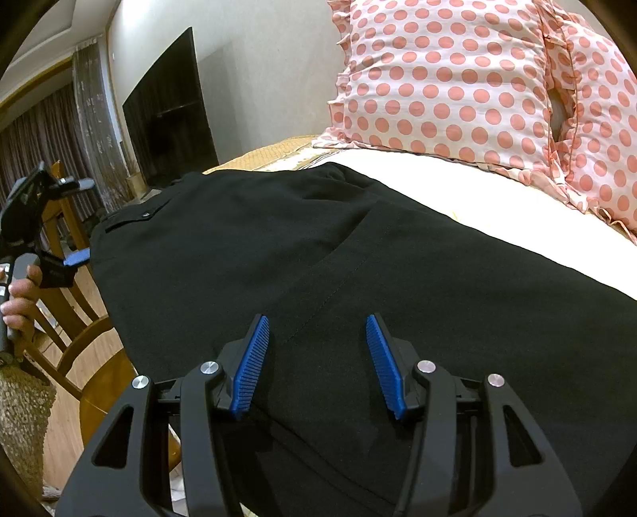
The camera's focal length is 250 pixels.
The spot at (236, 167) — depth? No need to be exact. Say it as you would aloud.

Eighteen inches.

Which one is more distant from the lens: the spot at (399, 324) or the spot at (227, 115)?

The spot at (227, 115).

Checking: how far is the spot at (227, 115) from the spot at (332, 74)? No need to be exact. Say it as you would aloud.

Twenty inches.

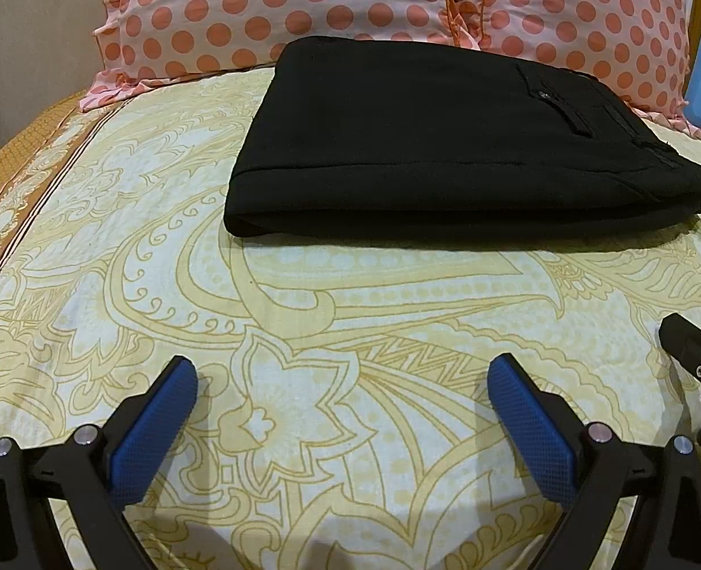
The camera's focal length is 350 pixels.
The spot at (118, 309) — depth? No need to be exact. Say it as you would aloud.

Five inches.

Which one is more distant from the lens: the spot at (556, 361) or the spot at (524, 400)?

The spot at (556, 361).

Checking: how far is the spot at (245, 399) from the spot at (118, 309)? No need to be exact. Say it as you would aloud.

Three inches.

